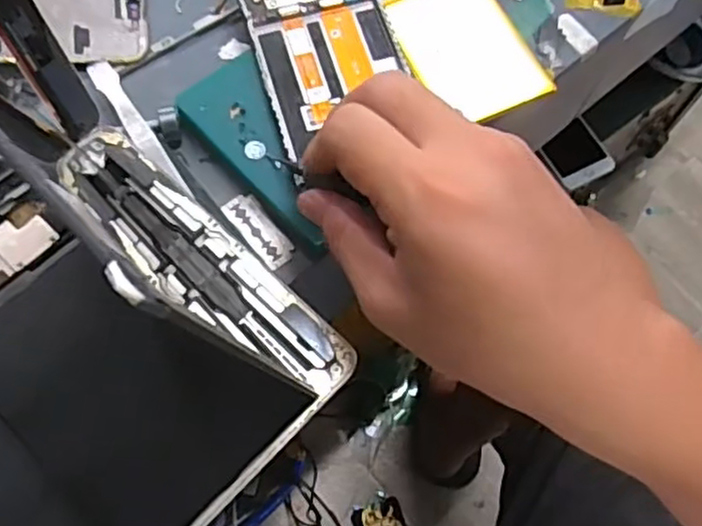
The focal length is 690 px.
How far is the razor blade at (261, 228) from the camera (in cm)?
34.2
